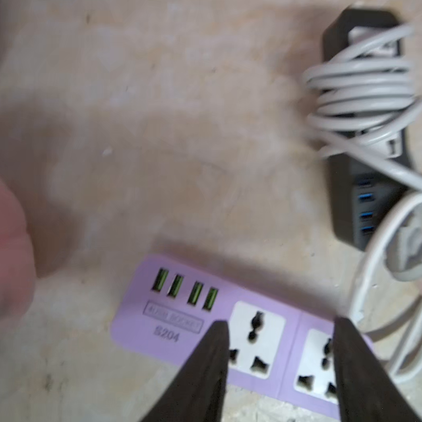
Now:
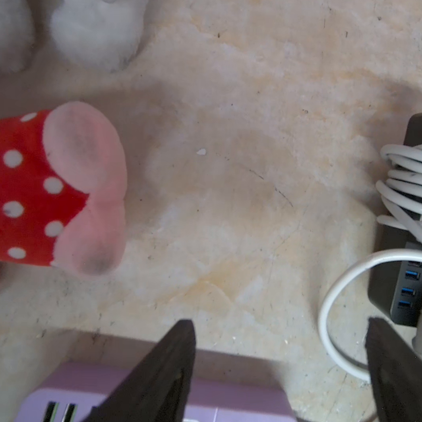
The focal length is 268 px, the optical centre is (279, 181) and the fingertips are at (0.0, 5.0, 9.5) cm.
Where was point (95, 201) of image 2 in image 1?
out of view
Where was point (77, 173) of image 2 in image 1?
out of view
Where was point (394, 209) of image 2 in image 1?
[328, 136]
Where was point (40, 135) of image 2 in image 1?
out of view
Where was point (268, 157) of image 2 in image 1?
[185, 131]
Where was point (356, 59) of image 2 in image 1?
out of view
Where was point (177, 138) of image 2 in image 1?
[74, 145]
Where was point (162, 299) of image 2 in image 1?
[111, 318]
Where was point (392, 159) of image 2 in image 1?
[315, 86]
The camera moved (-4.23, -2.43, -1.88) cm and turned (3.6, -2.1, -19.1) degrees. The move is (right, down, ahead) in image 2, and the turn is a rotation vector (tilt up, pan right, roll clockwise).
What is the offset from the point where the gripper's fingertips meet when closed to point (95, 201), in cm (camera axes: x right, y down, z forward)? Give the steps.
Same point in image 1: out of view, so can't triangulate
Depth by eye ≈ 15.4 cm
Right of the camera = (x − centre x) × depth / focal length = (95 − 279) × 15.4 / 268 = -10.6 cm
Down from the camera = (y − centre y) × depth / focal length = (201 − 181) × 15.4 / 268 = 1.1 cm
Offset = (right, down, depth) − fingertips = (-10.6, 1.1, 15.4) − (0.0, 5.0, 9.5) = (-10.6, -3.9, 5.9) cm
Between the fingers? no
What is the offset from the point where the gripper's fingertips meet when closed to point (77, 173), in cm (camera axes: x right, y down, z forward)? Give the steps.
Same point in image 1: out of view, so can't triangulate
Depth by eye ≈ 14.1 cm
Right of the camera = (x − centre x) × depth / focal length = (77 − 279) × 14.1 / 268 = -10.6 cm
Down from the camera = (y − centre y) × depth / focal length = (173 − 181) × 14.1 / 268 = -0.4 cm
Offset = (right, down, depth) − fingertips = (-10.6, -0.4, 14.1) − (0.0, 5.0, 9.5) = (-10.6, -5.4, 4.6) cm
Between the fingers? no
